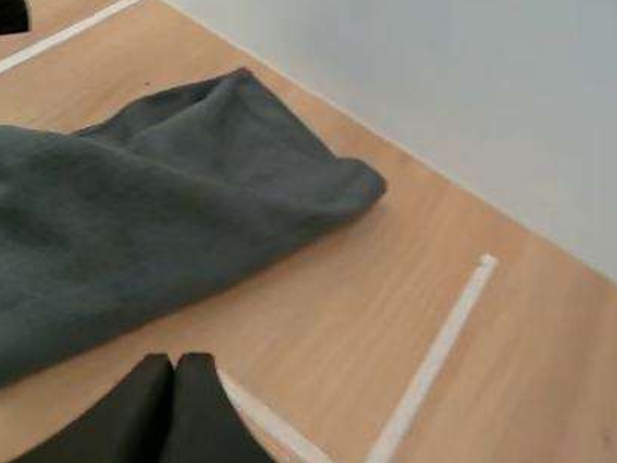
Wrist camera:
Prompt: What's the range from the camera to the spot at pixel (479, 442)? Use inches. Roughly is fine.
Response: 17 in

Prompt: What's the range from the camera to the spot at pixel (203, 273)? Use inches. Roughly is fine.
Response: 17 in

Prompt: What's the range from the camera to the spot at pixel (422, 363)? Use inches. Roughly is fine.
Response: 18 in

Prompt: What's the range from the camera to the spot at pixel (0, 288)? Use inches. Roughly is fine.
Response: 15 in

Prompt: What's the range from the camera to the spot at pixel (37, 439)? Use inches. Roughly is fine.
Response: 13 in

Prompt: What's the range from the camera to the spot at pixel (604, 389)? Use inches. Roughly is fine.
Response: 20 in

Prompt: What distance is the spot at pixel (96, 128) from the camera at? Use inches. Roughly is fine.
Response: 19 in

